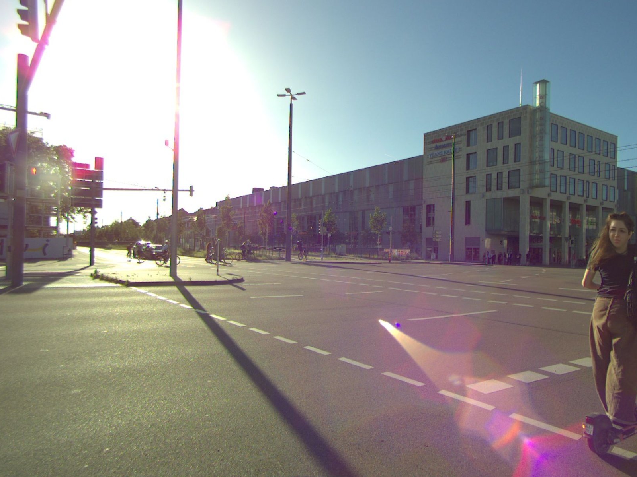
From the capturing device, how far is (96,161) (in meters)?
27.6

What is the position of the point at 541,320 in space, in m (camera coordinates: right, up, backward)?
(4.42, -1.56, -7.89)

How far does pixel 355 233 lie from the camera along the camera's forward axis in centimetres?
7399

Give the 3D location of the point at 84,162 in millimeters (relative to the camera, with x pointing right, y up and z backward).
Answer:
(-16523, 5154, -27252)

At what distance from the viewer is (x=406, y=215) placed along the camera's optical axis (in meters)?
65.9

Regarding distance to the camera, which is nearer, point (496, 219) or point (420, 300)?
point (420, 300)

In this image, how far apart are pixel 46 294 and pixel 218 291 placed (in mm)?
3809

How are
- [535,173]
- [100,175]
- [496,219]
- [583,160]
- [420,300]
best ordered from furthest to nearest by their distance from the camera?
1. [583,160]
2. [496,219]
3. [535,173]
4. [100,175]
5. [420,300]

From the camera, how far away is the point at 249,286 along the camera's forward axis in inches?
458

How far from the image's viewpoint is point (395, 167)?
7372 cm

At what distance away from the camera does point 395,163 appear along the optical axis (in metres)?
73.9

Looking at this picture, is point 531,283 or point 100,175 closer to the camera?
point 531,283

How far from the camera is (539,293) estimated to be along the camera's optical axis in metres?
11.9

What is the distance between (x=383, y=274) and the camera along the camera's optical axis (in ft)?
56.8

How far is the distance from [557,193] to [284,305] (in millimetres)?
62713

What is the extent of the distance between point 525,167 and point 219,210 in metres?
41.6

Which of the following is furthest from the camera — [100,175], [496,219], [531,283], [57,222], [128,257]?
[496,219]

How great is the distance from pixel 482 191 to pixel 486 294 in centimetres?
5221

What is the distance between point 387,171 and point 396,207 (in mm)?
7414

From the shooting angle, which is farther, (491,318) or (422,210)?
(422,210)

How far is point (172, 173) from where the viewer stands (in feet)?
46.0

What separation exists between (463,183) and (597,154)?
24021mm

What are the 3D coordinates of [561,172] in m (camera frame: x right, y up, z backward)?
(36.39, 9.52, -59.88)
